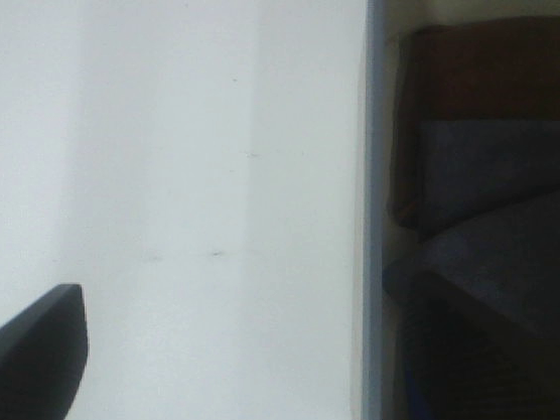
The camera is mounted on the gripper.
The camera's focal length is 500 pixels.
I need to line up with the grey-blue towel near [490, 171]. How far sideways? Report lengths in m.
That's 0.19 m to the right.
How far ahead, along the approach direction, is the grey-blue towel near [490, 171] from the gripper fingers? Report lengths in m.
About 0.24 m, forward only.
